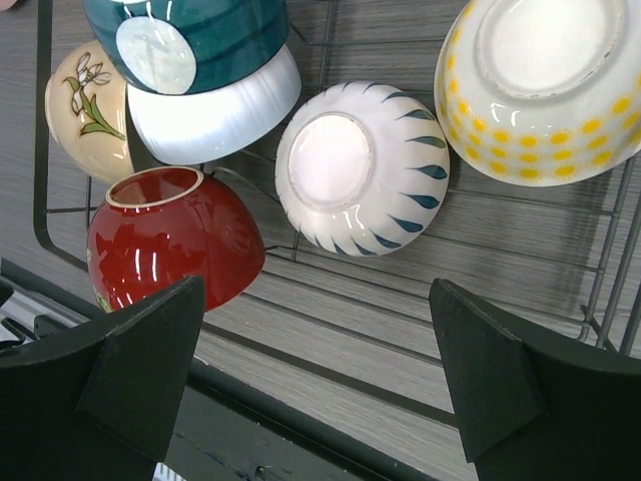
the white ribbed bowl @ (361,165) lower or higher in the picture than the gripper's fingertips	higher
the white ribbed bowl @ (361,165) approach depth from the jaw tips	8.3cm
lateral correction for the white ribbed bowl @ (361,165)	right
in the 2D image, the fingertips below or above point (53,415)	above
